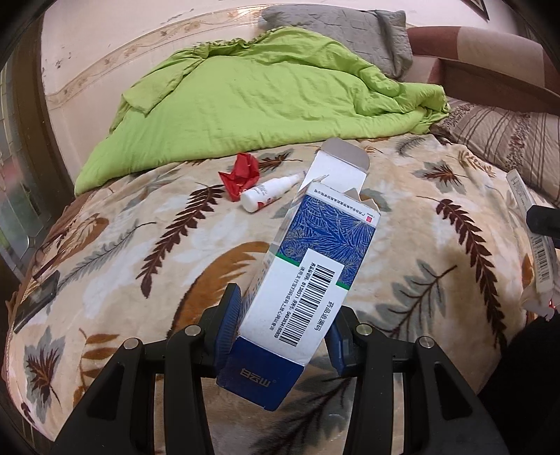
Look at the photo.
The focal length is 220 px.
### Judging from the image, how far is point 171,152 from point 413,89 in cm? Number only.
73.0

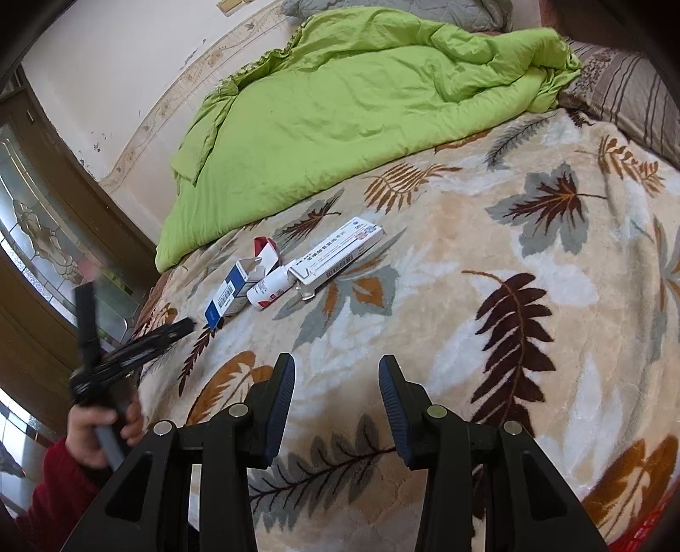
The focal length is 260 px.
### Judging from the image, how far is point 424,322 from point 453,110 in cm? Number only.
41.6

